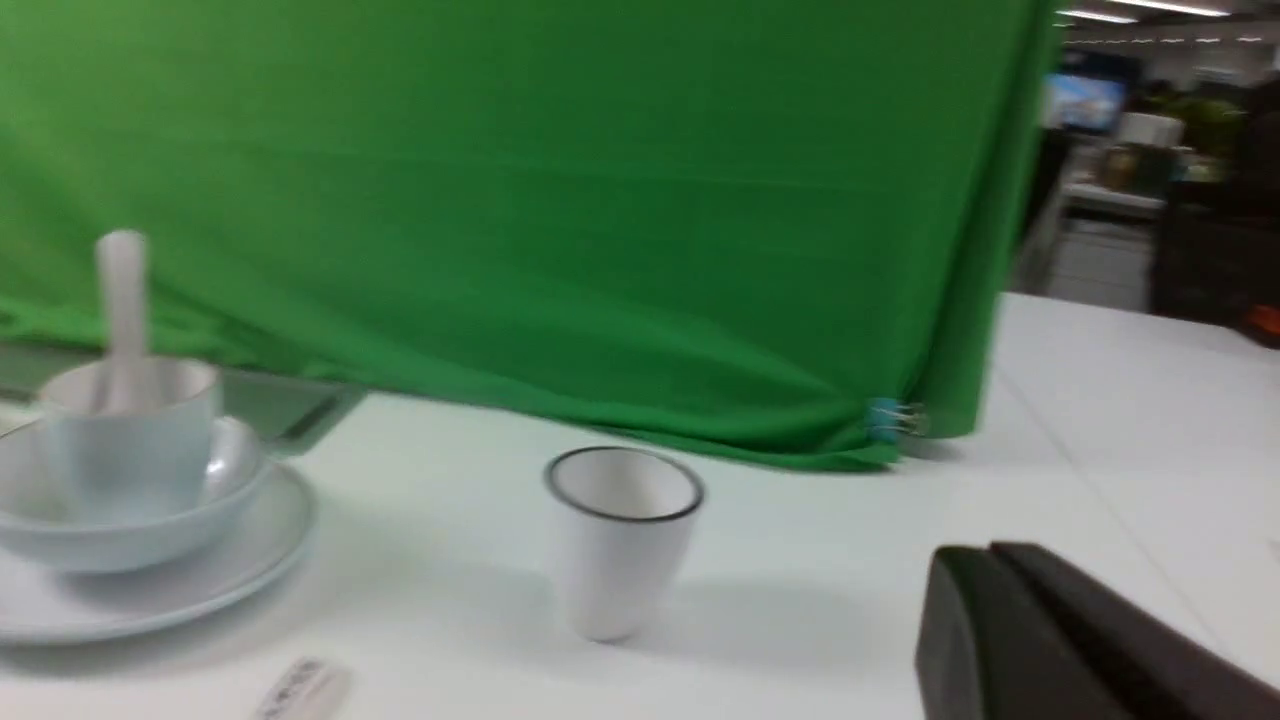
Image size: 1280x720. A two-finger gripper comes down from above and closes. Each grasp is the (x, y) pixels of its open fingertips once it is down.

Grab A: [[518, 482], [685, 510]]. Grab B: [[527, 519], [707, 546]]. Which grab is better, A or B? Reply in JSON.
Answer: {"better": "B", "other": "slips"}

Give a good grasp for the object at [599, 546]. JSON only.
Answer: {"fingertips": [[525, 522], [708, 551]]}

